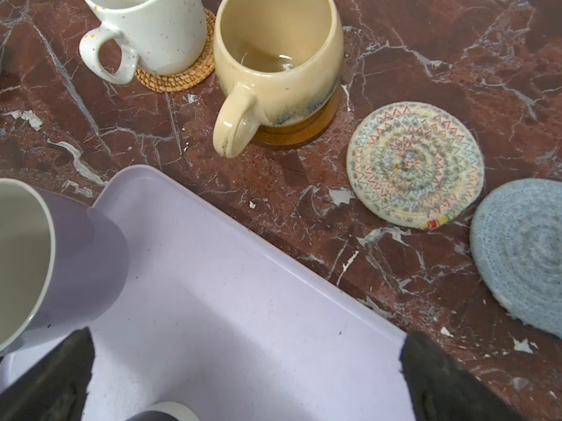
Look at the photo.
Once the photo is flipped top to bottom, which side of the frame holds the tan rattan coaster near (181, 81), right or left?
left
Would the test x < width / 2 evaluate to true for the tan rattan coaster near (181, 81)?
yes
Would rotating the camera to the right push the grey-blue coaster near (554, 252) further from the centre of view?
no
